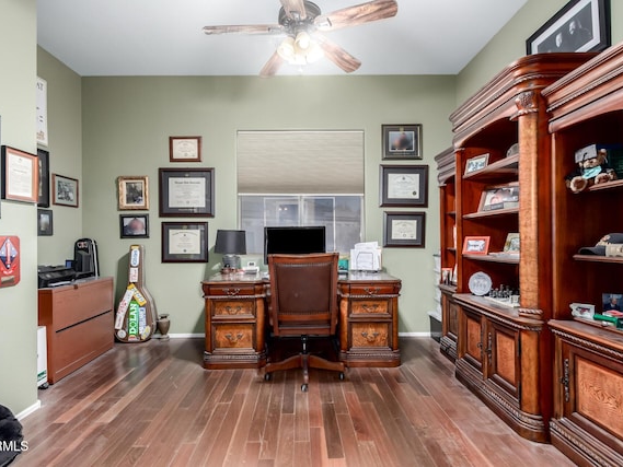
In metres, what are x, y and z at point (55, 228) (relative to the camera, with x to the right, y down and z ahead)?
(-2.67, -0.06, 3.34)

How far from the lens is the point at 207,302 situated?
293 centimetres

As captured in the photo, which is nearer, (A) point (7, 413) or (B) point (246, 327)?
(A) point (7, 413)

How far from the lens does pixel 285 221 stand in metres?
3.93

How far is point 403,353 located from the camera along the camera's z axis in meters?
3.33

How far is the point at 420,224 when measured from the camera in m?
3.89

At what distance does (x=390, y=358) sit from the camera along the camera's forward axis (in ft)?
9.78

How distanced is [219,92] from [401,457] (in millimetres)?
3853

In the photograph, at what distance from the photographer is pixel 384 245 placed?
3.89 meters

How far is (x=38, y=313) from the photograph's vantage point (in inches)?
101

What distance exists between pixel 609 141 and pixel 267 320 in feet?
9.34

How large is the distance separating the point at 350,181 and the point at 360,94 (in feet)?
3.35

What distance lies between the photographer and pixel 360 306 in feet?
9.83

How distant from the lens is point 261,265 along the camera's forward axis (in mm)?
3840

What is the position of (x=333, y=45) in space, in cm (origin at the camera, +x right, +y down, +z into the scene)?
(16, -141, 247)

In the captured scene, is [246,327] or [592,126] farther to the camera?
[246,327]

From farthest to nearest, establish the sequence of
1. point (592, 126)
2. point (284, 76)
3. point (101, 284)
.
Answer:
point (284, 76) > point (101, 284) > point (592, 126)

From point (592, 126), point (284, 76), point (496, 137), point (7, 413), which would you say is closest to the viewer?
point (7, 413)

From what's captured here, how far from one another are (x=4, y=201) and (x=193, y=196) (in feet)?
6.31

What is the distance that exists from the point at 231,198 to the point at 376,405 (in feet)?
8.60

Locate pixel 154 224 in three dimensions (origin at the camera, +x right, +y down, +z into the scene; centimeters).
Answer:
(-185, -10, 381)

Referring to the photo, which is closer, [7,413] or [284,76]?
[7,413]

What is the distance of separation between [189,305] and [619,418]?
3.62 m
